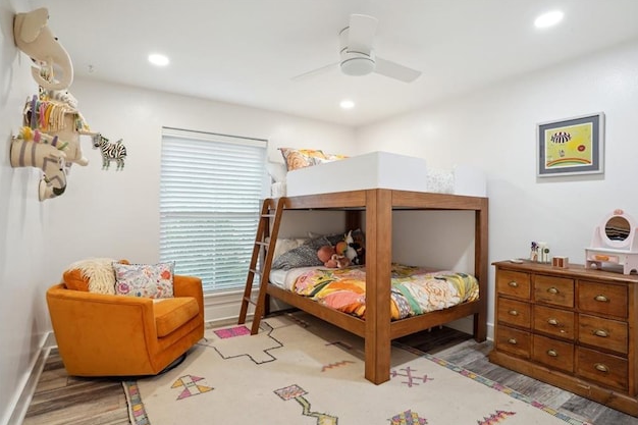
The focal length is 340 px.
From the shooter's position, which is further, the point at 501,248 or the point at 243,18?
the point at 501,248

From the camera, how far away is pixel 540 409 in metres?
2.06

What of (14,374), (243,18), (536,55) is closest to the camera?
(14,374)

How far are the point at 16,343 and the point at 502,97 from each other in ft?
13.4

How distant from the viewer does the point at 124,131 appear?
131 inches

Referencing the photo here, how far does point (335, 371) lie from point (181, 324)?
48.5 inches

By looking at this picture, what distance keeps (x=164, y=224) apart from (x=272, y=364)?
1.93m

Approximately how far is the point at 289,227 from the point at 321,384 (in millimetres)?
2216

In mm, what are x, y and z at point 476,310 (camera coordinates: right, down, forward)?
(1472, 914, 3132)

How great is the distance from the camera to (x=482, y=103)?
3.36 m

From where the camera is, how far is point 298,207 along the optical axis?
3.33 meters

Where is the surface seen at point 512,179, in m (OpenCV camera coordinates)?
(1.80, -0.30, 3.11)

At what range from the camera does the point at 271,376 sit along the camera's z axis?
2462 millimetres

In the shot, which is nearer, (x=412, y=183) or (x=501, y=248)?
(x=412, y=183)

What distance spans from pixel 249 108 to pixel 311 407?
127 inches

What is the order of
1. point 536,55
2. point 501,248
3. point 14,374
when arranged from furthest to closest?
1. point 501,248
2. point 536,55
3. point 14,374

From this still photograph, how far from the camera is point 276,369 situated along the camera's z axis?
101 inches

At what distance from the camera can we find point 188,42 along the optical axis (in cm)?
250

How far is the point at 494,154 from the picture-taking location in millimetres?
3259

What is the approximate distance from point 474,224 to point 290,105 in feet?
7.92

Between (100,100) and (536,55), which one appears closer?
(536,55)

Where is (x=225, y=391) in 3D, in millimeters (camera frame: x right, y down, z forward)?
(-623, 1198, 2244)

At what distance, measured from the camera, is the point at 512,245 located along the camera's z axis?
311 centimetres
